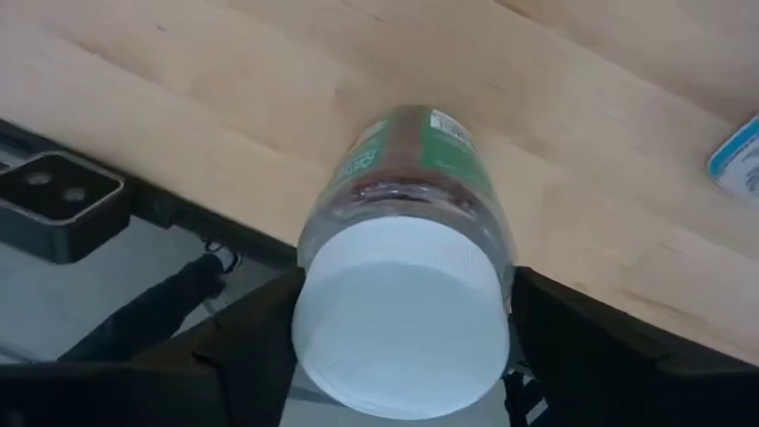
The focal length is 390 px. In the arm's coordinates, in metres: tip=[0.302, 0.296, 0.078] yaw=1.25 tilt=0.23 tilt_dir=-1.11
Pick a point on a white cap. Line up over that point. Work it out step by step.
White cap: pixel (401, 330)
Where the gripper would land: (413, 282)
Error right in the image ≈ -0.001 m
Error up in the image ≈ 0.008 m (as if seen from straight overhead; perspective puts the point's pixel below the landing spot)
Image right, in the arm's axes = (cos(yaw), sin(yaw)) = (cos(1.25), sin(1.25)) = (0.315, 0.949)
Image up, in the arm's axes = (-sin(yaw), cos(yaw)) = (-0.949, 0.315)
Move = error right × image right + error up × image up = -0.001 × (0.315, 0.949) + 0.008 × (-0.949, 0.315) = (-0.008, 0.002) m
New position = tip + move = (0.302, 0.296) + (-0.008, 0.002) = (0.294, 0.298) m
Distance to move = √((-0.008)² + 0.002²) = 0.008 m
Lined up before the move (within 0.02 m)? 0.008 < 0.02, so yes
